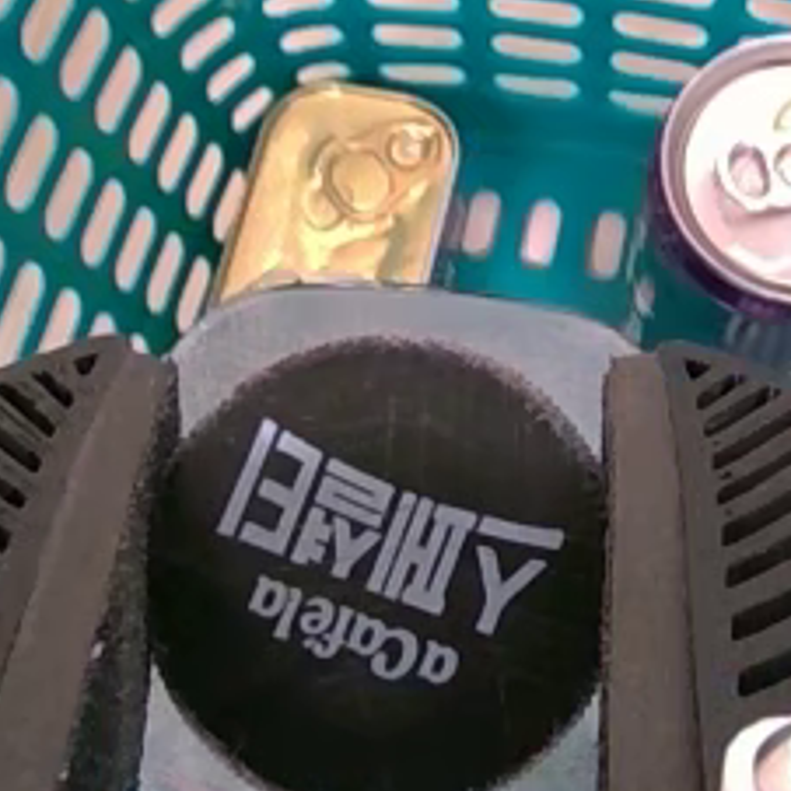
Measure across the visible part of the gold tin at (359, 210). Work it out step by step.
Physical size ≈ 5.3 cm
Edge pixels: (251, 183), (438, 230)
Size in pixels = √((438 - 251)² + (230 - 183)²) = 193 px
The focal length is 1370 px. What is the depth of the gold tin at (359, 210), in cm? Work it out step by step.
Depth = focal length × physical size / size in pixels = 1370 × 5.3 / 193 = 37.6 cm
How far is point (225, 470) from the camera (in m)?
0.11
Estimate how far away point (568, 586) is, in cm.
11.0
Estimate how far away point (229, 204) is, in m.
0.40
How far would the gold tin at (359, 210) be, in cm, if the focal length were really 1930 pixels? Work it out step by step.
Depth = focal length × physical size / size in pixels = 1930 × 5.3 / 193 = 53.0 cm
